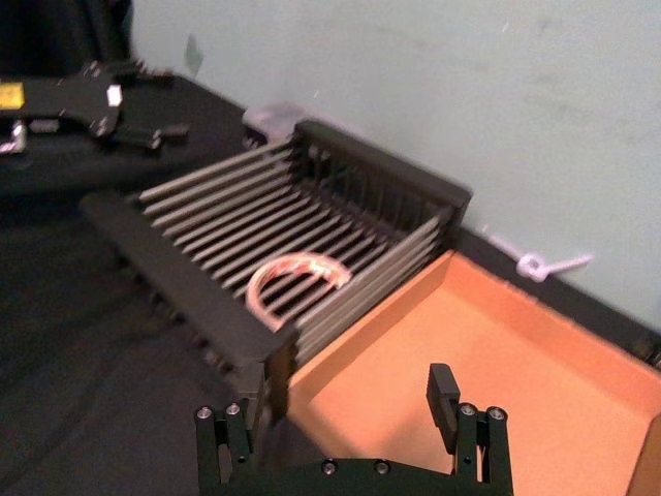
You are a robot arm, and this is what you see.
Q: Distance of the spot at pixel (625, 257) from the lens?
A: 0.367 m
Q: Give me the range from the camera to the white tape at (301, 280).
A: 0.384 m
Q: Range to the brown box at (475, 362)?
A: 0.330 m
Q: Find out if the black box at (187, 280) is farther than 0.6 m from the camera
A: No
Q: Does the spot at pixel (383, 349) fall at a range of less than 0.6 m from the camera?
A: Yes
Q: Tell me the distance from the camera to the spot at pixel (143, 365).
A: 0.308 m
